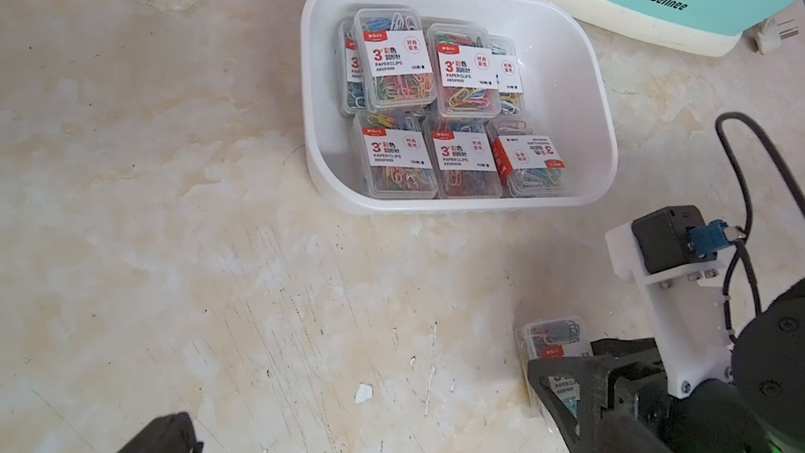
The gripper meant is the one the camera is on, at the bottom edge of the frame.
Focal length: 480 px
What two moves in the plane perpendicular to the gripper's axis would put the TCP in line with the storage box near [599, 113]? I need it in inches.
6.8in right, 1.7in down.
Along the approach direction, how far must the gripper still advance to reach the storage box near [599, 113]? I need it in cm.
30.1cm.
